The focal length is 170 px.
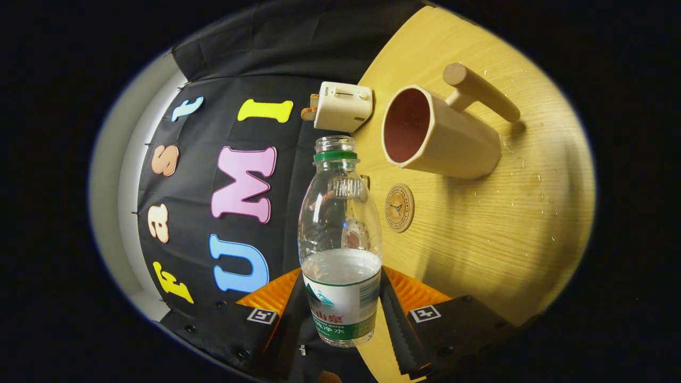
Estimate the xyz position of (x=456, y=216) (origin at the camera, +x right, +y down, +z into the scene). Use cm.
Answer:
(13.4, 2.5, 18.2)

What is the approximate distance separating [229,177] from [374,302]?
30.60 inches

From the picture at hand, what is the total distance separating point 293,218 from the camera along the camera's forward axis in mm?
676

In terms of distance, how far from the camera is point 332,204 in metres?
0.10

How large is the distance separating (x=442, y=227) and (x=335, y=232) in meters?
0.17

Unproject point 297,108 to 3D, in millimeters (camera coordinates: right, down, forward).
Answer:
(-246, -524, 755)

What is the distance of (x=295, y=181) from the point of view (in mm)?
696

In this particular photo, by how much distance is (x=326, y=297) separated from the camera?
0.315 feet

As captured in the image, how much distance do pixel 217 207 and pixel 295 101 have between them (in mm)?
712

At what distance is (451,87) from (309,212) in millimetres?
288

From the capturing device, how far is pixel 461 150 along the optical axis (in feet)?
0.35

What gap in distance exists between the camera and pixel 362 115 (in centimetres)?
43.8

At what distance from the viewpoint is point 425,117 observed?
0.475 ft

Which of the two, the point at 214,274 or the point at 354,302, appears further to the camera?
the point at 214,274

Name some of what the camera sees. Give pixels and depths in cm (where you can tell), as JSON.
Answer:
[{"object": "cup", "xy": [436, 132], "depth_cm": 9.3}, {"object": "small toaster", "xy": [341, 106], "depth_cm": 40.8}, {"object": "bottle", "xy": [341, 239], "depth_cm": 10.0}, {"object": "coaster", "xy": [399, 207], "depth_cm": 30.0}, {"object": "table", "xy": [506, 229]}]

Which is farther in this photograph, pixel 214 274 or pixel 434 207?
pixel 214 274

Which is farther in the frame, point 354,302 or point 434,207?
point 434,207

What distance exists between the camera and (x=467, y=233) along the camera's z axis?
0.16 metres
